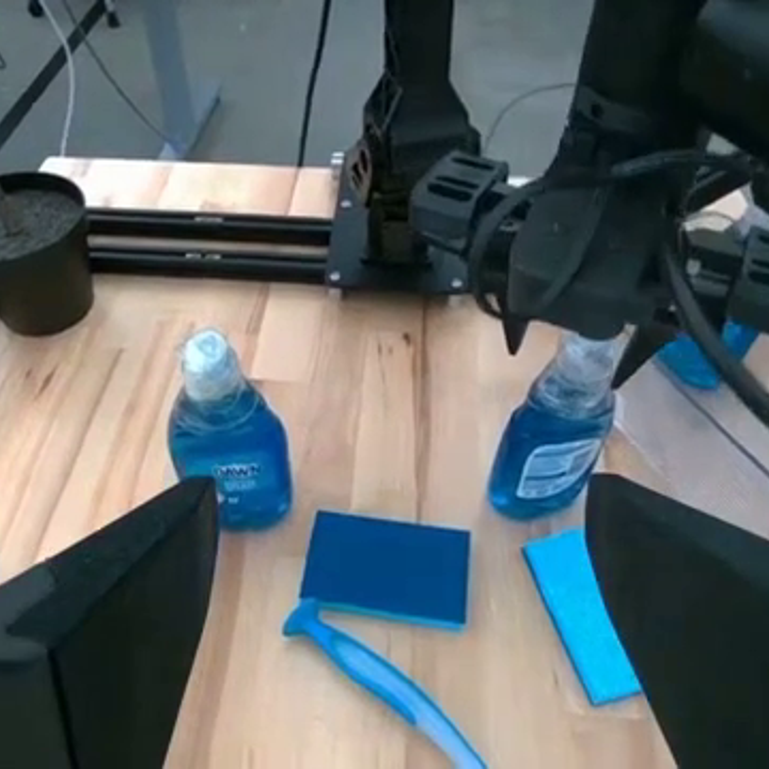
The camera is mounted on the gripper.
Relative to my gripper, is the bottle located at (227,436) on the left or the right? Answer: Left.
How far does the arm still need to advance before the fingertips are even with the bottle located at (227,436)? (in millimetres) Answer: 266 mm.
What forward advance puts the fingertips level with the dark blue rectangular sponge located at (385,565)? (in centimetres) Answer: 28.5 cm.
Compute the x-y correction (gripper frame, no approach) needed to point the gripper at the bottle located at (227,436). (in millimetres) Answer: Left: 78 mm, down: 104 mm.
